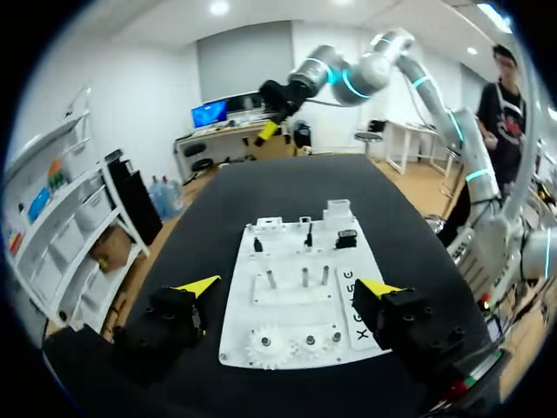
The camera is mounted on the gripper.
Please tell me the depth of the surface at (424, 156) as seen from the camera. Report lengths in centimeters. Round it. About 252 cm.
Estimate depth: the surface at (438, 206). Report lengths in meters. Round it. Depth: 1.56 m.
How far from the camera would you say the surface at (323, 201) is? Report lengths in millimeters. Roughly 488 mm.
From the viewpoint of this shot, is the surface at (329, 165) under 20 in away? No.
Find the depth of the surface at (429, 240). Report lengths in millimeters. It's roughly 314 mm from the lens.
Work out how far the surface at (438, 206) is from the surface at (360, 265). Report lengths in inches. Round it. The distance is about 80 in.
